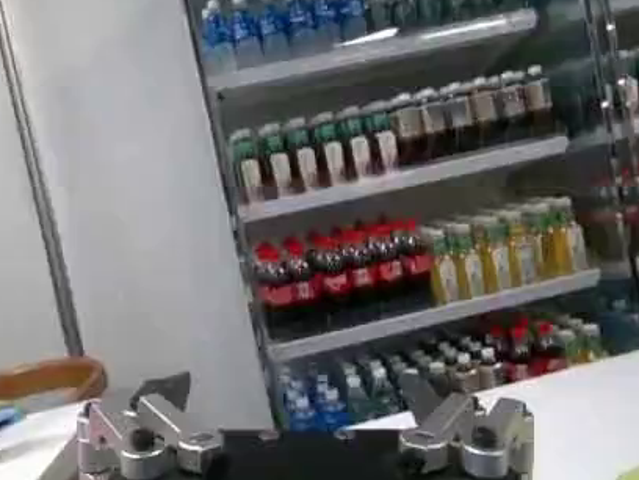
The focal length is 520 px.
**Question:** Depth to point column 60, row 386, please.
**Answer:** 147 cm

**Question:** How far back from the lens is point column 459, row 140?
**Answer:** 143 cm

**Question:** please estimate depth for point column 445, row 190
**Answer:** 174 cm

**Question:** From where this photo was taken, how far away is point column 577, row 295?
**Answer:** 156 cm

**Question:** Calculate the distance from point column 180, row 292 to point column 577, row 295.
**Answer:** 125 cm

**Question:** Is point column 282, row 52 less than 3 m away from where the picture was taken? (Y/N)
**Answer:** Y

